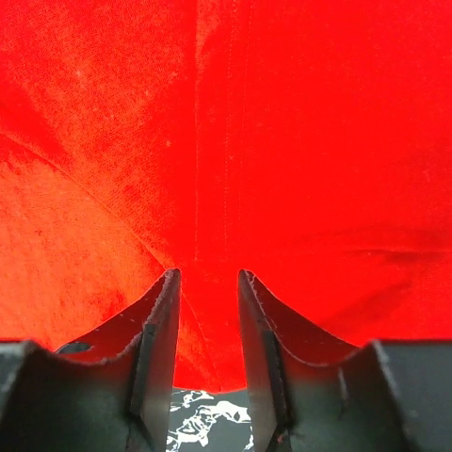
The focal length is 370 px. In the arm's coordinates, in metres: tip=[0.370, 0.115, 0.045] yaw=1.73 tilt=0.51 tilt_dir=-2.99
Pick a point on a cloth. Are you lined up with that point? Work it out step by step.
Cloth: pixel (314, 145)
Where the gripper would land: (207, 244)
Gap right in the image ≈ 0.047 m
Gap up in the image ≈ 0.047 m
Image right, in the arm's axes = (cos(yaw), sin(yaw)) = (cos(1.73), sin(1.73)) = (-0.159, 0.987)
Image up, in the arm's axes = (-sin(yaw), cos(yaw)) = (-0.987, -0.159)
Move = gap right · image right + gap up · image up = 0.047 · (-0.159, 0.987) + 0.047 · (-0.987, -0.159) = (-0.054, 0.039) m
Goal = tip + move = (0.370, 0.115) + (-0.054, 0.039) = (0.316, 0.154) m
Length of the move = √((-0.054)² + 0.039²) = 0.067 m
Lined up (within 0.02 m)? 0.067 ≥ 0.02, so no
